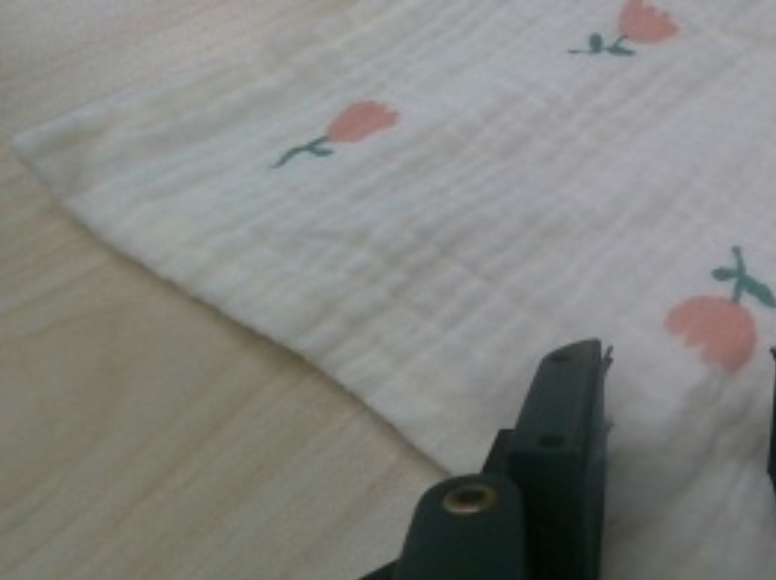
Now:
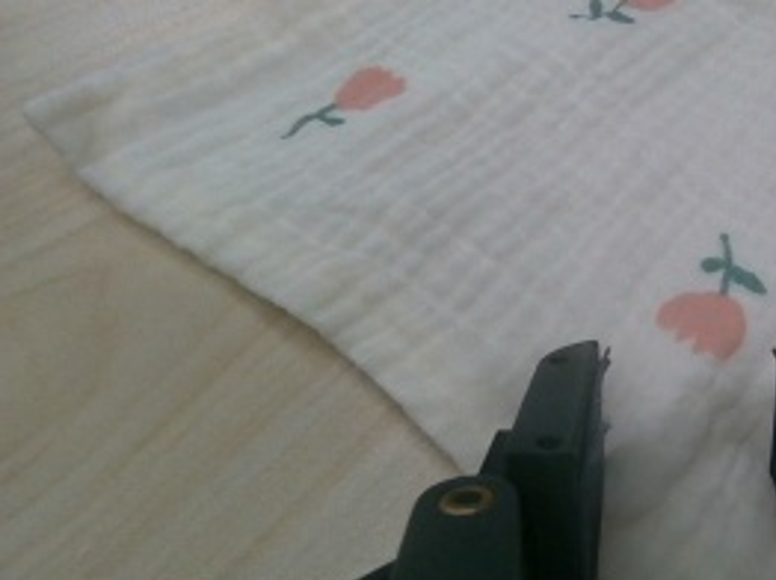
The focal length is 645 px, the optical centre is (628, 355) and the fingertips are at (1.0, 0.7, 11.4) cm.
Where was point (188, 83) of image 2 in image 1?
[180, 116]
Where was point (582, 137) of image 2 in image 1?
[580, 166]
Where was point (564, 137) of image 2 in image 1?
[562, 166]
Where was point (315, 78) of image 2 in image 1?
[307, 111]
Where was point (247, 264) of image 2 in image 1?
[229, 293]
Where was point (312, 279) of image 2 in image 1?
[293, 304]
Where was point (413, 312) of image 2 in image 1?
[398, 331]
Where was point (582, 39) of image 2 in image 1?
[580, 72]
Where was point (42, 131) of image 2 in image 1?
[30, 164]
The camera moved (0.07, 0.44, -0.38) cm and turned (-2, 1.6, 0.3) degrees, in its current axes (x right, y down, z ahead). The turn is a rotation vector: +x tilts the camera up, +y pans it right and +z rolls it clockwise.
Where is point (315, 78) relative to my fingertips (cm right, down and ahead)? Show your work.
In image 1: (307, 111)
Lens distortion: too large to triangulate
Depth by eye ~ 15.3 cm
Right of the camera = (x - centre x) * depth / focal length = (315 - 628) * 15.3 / 645 = -7.4 cm
Down from the camera = (y - centre y) * depth / focal length = (78 - 355) * 15.3 / 645 = -6.6 cm
Offset = (right, down, depth) - fingertips = (-7.4, -6.6, 15.3) - (1.0, 0.7, 11.4) = (-8.4, -7.3, 3.9) cm
Is that point where the fingertips would close? no
